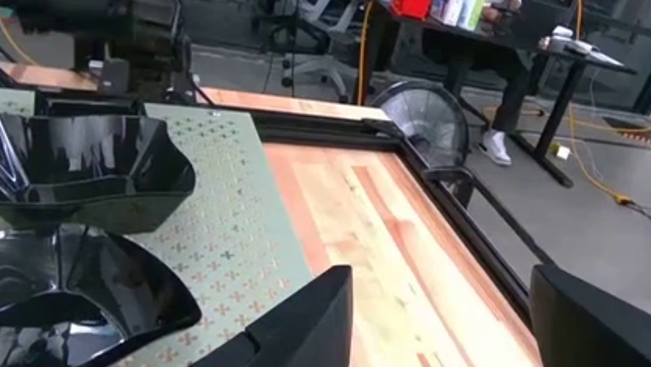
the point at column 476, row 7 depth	2466 mm
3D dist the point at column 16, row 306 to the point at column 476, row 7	2589 mm
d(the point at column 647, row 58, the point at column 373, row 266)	5802 mm
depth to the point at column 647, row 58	5013 mm
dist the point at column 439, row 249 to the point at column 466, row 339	147 mm
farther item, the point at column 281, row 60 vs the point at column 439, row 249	The point at column 281, row 60
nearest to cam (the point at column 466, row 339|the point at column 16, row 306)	The point at column 16, row 306
